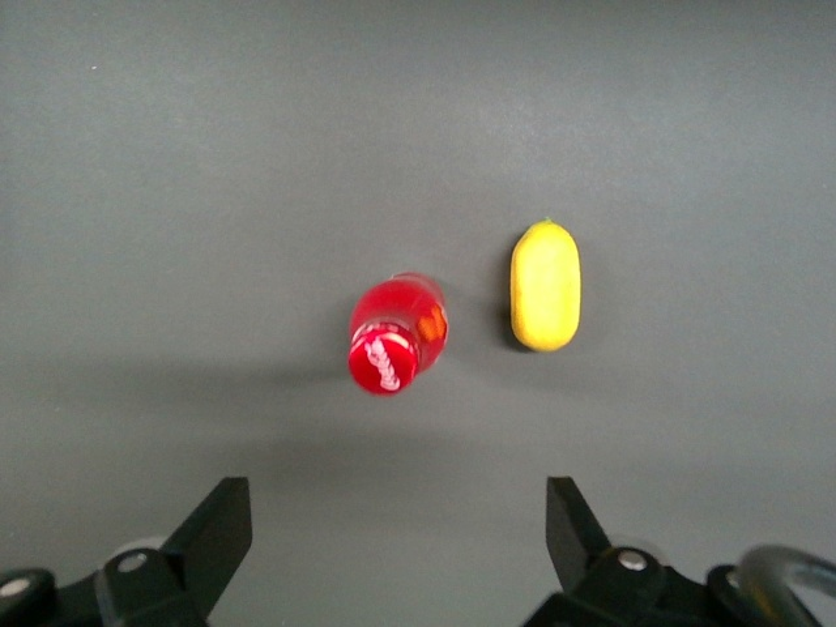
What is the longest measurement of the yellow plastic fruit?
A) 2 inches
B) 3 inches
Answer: B) 3 inches
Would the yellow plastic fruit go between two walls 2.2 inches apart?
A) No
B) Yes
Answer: B) Yes
